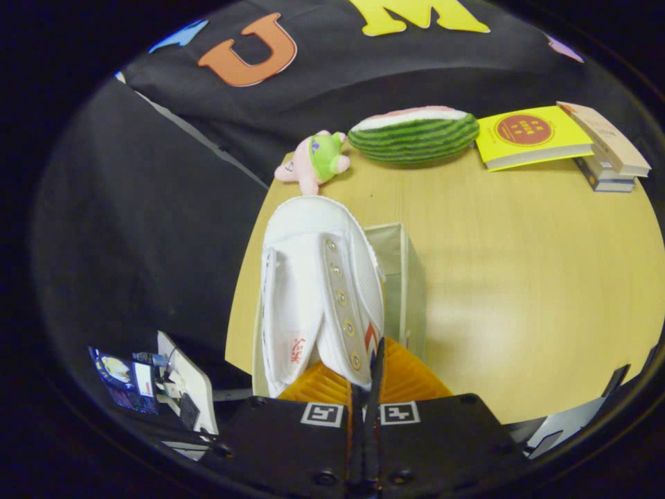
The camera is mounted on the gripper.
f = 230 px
what depth is point <429, 139> at
1: 37 centimeters
2: 21 centimeters
1: 37 centimeters
Point <176, 298> closer than point <509, 180>?
1: Yes
2: No
2: No
distance from camera to point <201, 373>?
1: 89 centimeters
2: 54 centimeters
3: 32 centimeters
4: 147 centimeters
2: 54 centimeters
How far off is point <467, 290> from point <167, 257>?
1: 95 centimeters
2: 64 centimeters
1: 95 centimeters
Am I right that point <524, 126> is closer to the camera than point <167, 257>, or not?
1: No
2: Yes
2: Yes
What's the depth to point <467, 290>?
1: 32 centimeters
2: 17 centimeters
3: 61 centimeters
1: 32 centimeters
Report the point-to-point distance between point <509, 180> and point <524, 126>.
1: 17 centimeters
2: 26 centimeters
1: 17 centimeters
